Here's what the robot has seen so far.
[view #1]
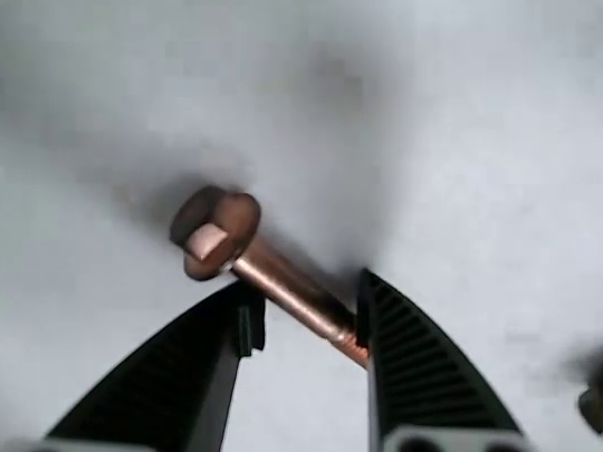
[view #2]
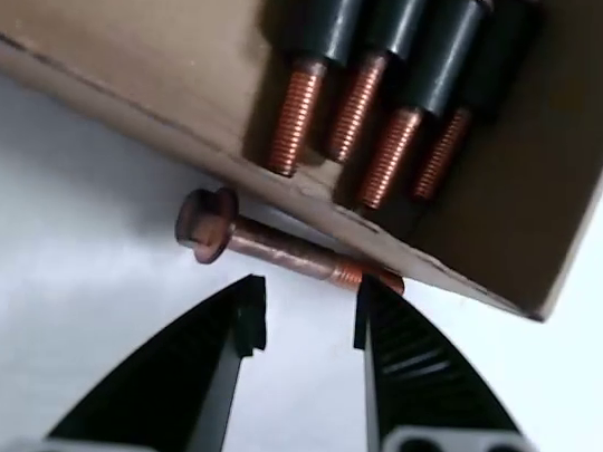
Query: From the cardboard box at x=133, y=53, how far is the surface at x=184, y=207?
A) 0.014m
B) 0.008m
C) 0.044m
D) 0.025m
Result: C
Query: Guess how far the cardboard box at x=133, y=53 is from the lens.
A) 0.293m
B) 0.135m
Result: B
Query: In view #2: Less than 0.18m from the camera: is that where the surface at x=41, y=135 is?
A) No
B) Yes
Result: B
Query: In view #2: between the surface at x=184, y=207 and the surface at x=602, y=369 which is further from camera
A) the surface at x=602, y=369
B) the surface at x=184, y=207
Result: A
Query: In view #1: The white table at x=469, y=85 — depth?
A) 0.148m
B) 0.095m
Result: B
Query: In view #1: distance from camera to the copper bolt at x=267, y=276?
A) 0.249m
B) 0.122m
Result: B
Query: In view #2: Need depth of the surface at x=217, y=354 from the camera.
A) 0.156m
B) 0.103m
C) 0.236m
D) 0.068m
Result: B
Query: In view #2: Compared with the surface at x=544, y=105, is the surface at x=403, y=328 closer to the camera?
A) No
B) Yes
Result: B
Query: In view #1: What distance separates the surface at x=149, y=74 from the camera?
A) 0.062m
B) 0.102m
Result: B
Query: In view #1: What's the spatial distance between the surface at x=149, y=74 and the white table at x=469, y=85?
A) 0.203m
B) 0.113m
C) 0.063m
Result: C
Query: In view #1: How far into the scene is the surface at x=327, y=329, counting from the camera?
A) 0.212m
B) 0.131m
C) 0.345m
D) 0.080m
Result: B
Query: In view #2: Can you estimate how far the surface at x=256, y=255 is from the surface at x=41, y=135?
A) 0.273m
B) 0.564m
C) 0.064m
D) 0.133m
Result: C
